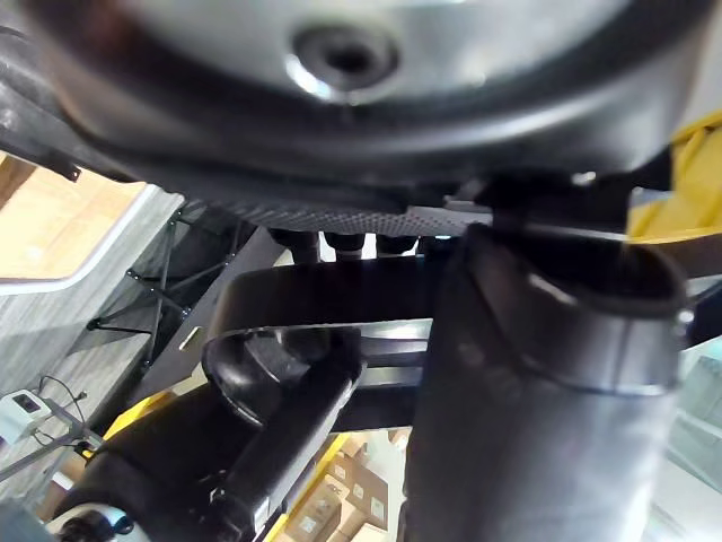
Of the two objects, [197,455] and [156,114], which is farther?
[197,455]

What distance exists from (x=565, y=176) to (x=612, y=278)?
0.018 metres

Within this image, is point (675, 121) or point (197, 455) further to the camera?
point (197, 455)

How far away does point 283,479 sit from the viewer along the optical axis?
13.4 centimetres

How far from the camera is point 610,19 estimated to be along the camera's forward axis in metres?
0.046

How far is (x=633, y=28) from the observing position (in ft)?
0.153

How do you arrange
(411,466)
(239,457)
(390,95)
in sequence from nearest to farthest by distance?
1. (390,95)
2. (411,466)
3. (239,457)

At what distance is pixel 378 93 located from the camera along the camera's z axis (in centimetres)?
4.7

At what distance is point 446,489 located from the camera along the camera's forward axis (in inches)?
2.68

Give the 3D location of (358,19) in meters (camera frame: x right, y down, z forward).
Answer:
(-0.002, -0.034, 0.043)

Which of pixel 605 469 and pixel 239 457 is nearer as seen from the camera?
pixel 605 469

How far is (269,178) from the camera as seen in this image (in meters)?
0.058

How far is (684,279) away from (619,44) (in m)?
0.037

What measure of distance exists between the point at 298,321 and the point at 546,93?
10.6 centimetres

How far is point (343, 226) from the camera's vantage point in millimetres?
79

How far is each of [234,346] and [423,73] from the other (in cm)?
14.9

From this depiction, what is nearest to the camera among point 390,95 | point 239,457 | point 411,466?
point 390,95

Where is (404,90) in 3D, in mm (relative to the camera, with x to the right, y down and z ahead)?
(4, -27, 46)

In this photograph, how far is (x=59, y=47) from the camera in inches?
1.72

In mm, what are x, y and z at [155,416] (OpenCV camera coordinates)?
(-109, 62, 169)

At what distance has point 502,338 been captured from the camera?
0.175 feet

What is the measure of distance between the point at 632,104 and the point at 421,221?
0.130 feet

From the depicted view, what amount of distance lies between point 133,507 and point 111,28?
0.158 m
